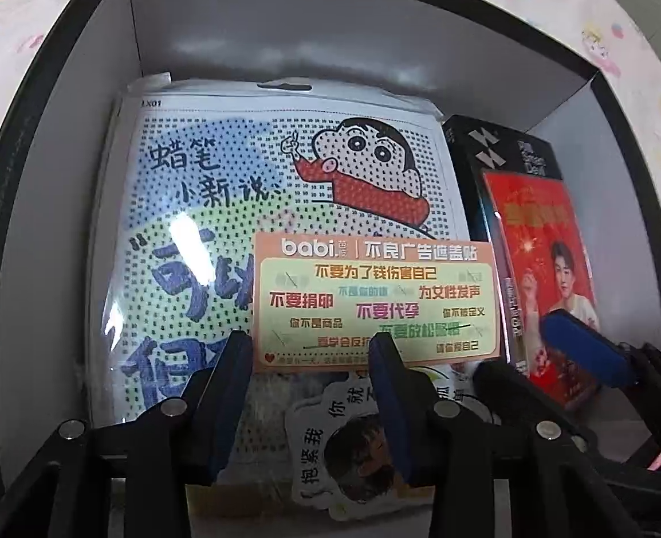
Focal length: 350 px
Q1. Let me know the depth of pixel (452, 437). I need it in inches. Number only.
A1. 2.8

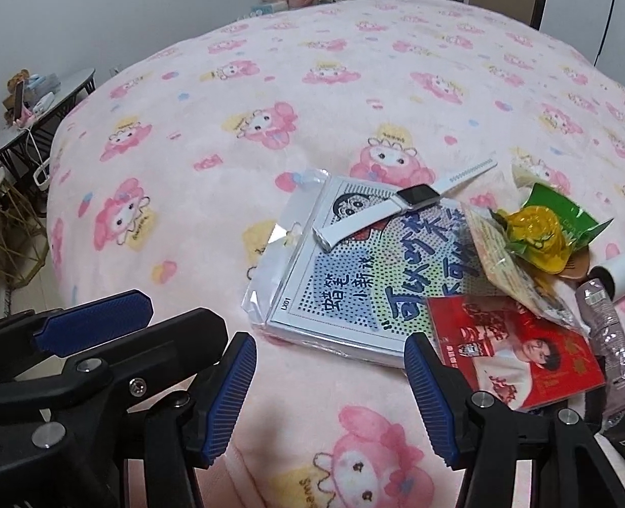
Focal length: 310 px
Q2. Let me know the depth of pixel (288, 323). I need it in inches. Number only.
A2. 7.8

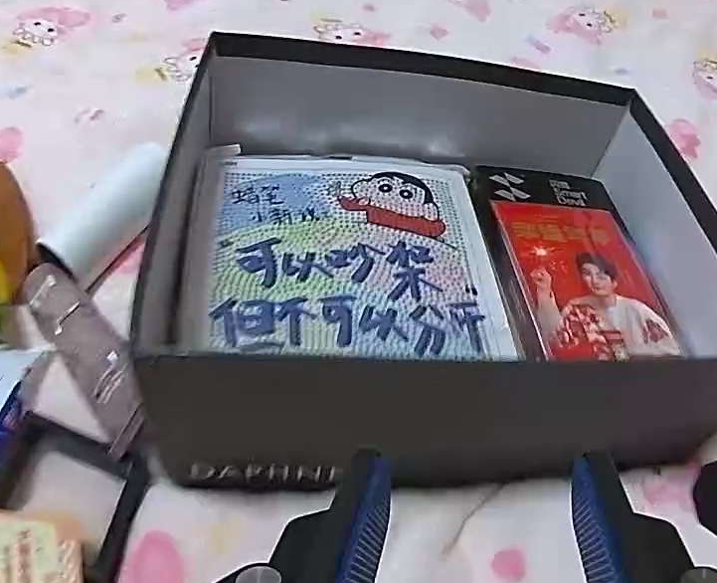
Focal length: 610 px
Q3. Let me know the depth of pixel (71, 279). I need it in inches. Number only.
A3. 12.8

